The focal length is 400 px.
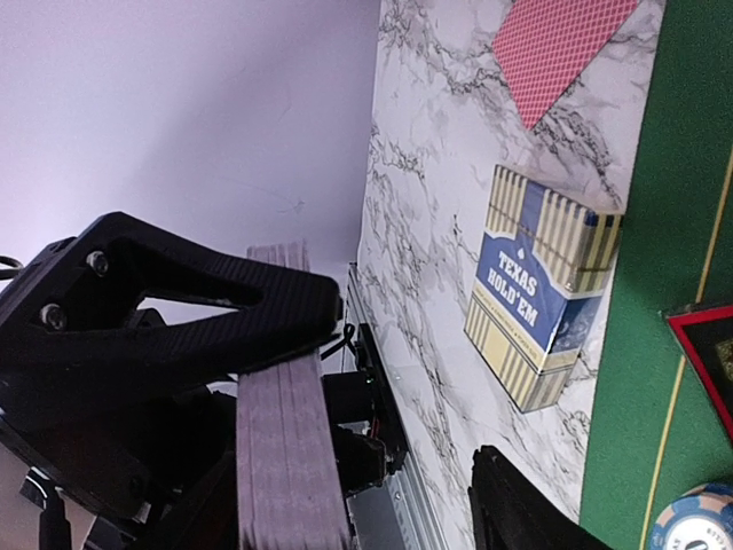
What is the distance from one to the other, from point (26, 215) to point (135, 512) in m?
0.59

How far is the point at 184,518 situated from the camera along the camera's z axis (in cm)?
6.1

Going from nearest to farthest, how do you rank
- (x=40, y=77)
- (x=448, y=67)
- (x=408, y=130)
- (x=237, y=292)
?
(x=237, y=292), (x=448, y=67), (x=408, y=130), (x=40, y=77)

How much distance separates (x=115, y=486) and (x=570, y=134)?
0.672ft

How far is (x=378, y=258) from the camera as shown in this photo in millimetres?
451

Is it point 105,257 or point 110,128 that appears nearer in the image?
point 105,257

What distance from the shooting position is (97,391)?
0.06 metres

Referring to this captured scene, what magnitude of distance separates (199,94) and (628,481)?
52.3cm

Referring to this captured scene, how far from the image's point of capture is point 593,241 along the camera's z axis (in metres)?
0.12

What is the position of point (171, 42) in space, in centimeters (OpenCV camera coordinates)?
(-22.1, -27.2, 38.0)

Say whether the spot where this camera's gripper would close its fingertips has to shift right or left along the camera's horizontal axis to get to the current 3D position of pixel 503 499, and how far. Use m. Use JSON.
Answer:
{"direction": "right", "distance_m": 0.031}

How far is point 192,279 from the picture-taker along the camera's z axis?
0.09 metres

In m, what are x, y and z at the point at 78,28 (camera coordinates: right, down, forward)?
(-0.341, -0.298, 0.334)

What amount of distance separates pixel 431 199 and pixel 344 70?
25.5 cm

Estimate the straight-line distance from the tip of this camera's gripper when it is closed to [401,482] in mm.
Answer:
344

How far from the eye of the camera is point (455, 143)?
0.24 m

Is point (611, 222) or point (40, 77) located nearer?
point (611, 222)

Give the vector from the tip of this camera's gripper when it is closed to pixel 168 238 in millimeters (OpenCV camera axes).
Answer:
(-50, -60, 2)

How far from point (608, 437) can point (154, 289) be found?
163 mm

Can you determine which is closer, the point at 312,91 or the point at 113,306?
the point at 113,306

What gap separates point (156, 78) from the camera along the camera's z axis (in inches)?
15.75

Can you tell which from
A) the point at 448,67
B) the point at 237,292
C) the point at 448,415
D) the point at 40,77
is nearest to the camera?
the point at 237,292

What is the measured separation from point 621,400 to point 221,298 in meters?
0.14

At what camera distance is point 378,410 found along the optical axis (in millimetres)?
430

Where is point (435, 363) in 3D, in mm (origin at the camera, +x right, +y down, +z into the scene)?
(60, 70, 294)

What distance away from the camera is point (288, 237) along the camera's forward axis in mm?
568

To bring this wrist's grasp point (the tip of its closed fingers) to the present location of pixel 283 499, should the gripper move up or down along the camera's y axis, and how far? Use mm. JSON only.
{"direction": "up", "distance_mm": 20}
